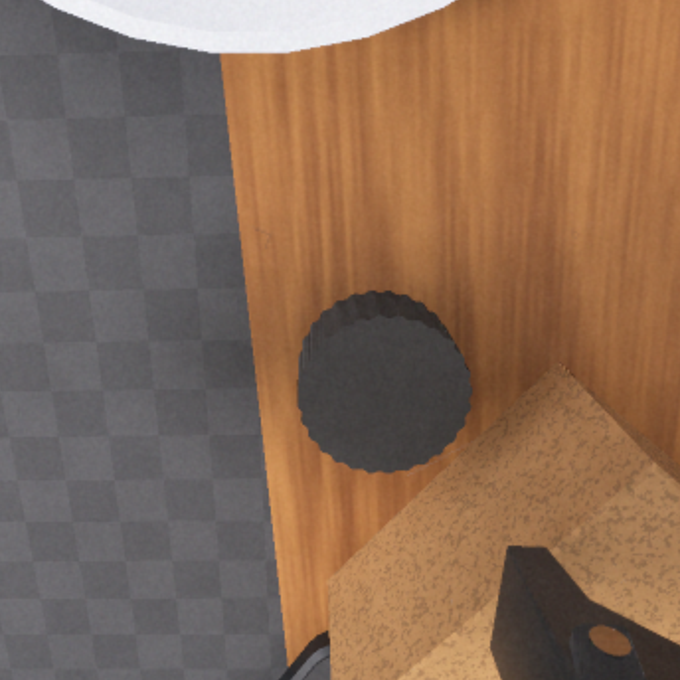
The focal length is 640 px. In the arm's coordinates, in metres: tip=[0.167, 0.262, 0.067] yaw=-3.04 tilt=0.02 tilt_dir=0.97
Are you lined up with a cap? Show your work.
Cap: at (382, 382)
Where the gripper would land: (249, 418)
Offset right in the image ≈ 0.029 m
Offset up in the image ≈ 0.020 m
Image right, in the arm's axes = (cos(yaw), sin(yaw)) = (cos(-3.04), sin(-3.04)) = (-0.995, -0.101)
Image up, in the arm's axes = (-sin(yaw), cos(yaw)) = (0.101, -0.995)
Move = offset right * image right + offset up * image up = 0.029 * (-0.995, -0.101) + 0.020 * (0.101, -0.995) = (-0.027, -0.023) m
Target = tip + move = (0.167, 0.262) + (-0.027, -0.023) = (0.140, 0.239) m
Distance to move = sqrt((-0.027)^2 + (-0.023)^2) = 0.035 m
Lined up (within 0.02 m)? 0.035 >= 0.02, so no
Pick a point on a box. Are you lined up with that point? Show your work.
Box: at (572, 507)
Where the gripper would land: (249, 418)
Offset right in the image ≈ 0.061 m
Offset up in the image ≈ 0.007 m (measured parallel to the ground, though from here the point appears below the landing spot)
Image right, in the arm's axes = (cos(yaw), sin(yaw)) = (cos(-3.04), sin(-3.04)) = (-0.995, -0.101)
Image up, in the arm's axes = (-sin(yaw), cos(yaw)) = (0.101, -0.995)
Move = offset right * image right + offset up * image up = 0.061 * (-0.995, -0.101) + 0.007 * (0.101, -0.995) = (-0.060, -0.013) m
Target = tip + move = (0.167, 0.262) + (-0.060, -0.013) = (0.107, 0.249) m
Distance to move = sqrt((-0.060)^2 + (-0.013)^2) = 0.061 m
Lined up (within 0.02 m)? 0.061 >= 0.02, so no
